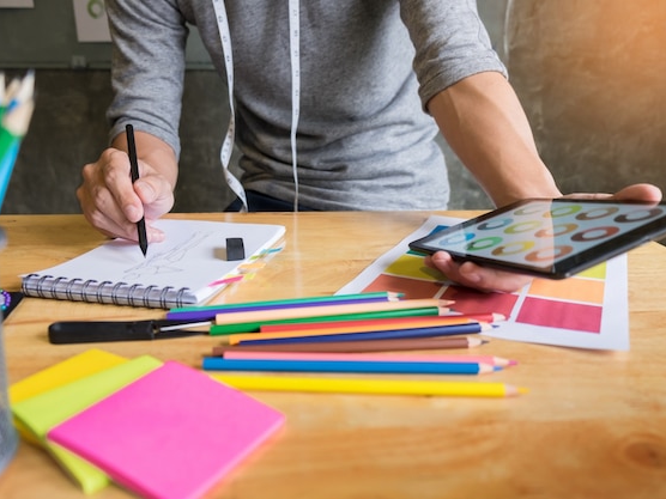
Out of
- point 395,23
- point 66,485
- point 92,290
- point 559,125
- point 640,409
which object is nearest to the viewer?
point 66,485

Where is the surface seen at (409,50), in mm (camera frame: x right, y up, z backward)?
(131, 342, -1034)

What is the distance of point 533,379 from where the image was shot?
1.30ft

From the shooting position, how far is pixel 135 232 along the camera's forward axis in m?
0.66

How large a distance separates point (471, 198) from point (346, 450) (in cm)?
134

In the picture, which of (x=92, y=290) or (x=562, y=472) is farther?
(x=92, y=290)

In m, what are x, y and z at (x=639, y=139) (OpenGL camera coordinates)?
(0.75, 0.27, -1.47)

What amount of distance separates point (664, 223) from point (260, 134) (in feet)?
2.42

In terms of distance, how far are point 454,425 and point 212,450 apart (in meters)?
0.14

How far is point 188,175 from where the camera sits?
1.54 metres

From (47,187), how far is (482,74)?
1223mm

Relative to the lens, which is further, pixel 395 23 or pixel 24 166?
pixel 24 166

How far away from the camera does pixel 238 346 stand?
417 mm

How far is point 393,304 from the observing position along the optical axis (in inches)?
18.3

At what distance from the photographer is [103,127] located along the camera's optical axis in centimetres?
148

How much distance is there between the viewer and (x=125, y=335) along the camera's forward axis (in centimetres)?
45

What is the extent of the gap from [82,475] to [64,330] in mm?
180

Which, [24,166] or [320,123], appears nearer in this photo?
[320,123]

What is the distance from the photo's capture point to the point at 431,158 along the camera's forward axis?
42.9 inches

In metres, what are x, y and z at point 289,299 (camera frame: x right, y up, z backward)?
(-0.04, -0.04, -0.50)

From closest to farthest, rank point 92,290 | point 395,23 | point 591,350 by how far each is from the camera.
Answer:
point 591,350, point 92,290, point 395,23

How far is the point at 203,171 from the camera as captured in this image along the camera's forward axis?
5.03 ft

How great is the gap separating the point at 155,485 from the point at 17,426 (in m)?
0.11
